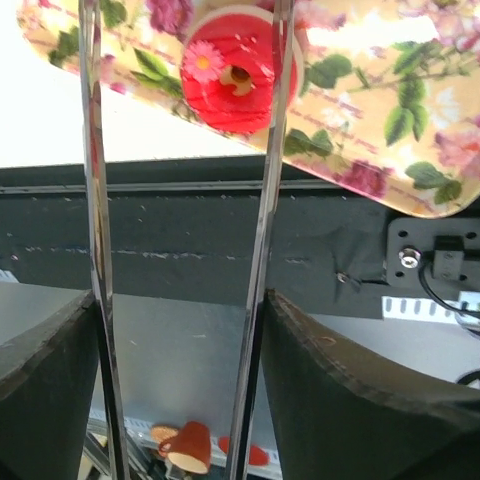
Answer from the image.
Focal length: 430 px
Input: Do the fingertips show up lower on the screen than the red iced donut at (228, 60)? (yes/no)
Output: yes
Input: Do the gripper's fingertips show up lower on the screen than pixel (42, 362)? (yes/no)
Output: no
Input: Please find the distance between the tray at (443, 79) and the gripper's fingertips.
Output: approx 0.187 meters
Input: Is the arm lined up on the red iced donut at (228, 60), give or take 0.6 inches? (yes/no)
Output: no
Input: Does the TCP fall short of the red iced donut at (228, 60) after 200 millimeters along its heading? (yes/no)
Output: no
